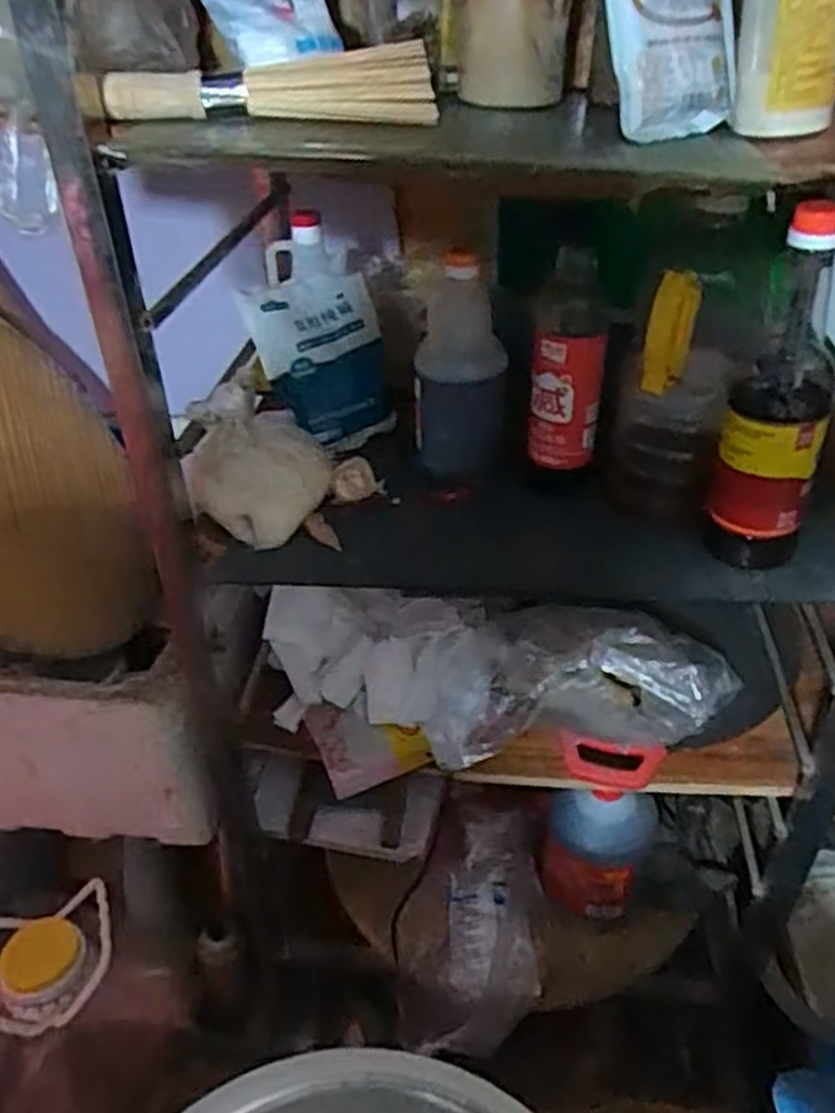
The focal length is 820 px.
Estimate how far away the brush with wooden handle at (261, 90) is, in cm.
56.7
